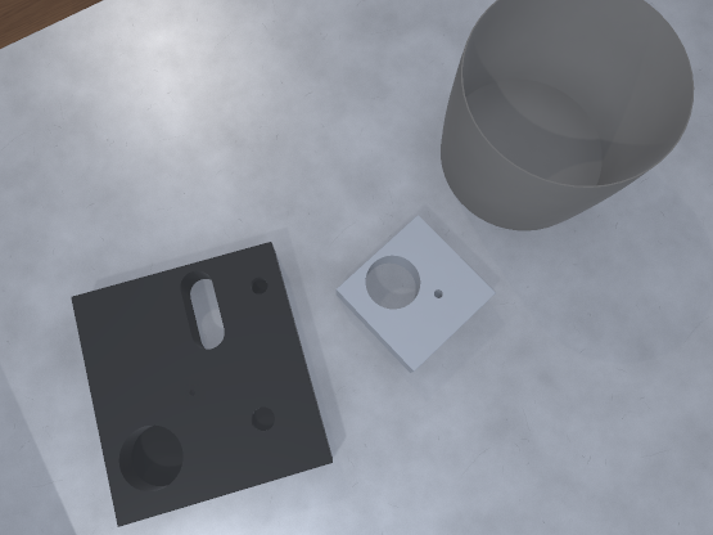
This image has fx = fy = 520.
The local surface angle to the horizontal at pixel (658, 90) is 88°.
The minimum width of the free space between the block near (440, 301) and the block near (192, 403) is 4.2 centimeters.
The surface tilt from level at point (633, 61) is 87°.
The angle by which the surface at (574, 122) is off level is 0°.
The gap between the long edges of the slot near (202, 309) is 2.7 centimeters.
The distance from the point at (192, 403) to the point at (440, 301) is 22.1 centimeters.
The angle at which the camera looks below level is 75°.
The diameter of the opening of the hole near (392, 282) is 4.7 centimeters.
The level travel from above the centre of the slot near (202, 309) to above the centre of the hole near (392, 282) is 16.2 centimeters.
